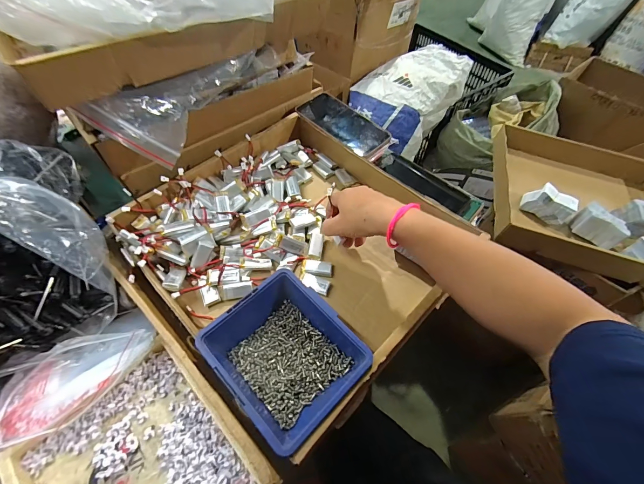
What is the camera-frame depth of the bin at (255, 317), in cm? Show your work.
Opposite edges: (242, 298), (330, 412)
Actual span across the line of sight ~ 15.4 cm
Apparent span = sqrt((330 - 242)**2 + (412 - 298)**2) = 144 px
Focal length ~ 310 px
Distance from the camera = focal length * actual span / apparent span = 310 * 15.4 / 144 = 33.2 cm
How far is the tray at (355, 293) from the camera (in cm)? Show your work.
Opposite edges: (111, 213), (306, 454)
Actual span across the line of sight ~ 41.4 cm
Apparent span = sqrt((306 - 111)**2 + (454 - 213)**2) = 310 px
Distance from the camera = focal length * actual span / apparent span = 310 * 41.4 / 310 = 41.4 cm
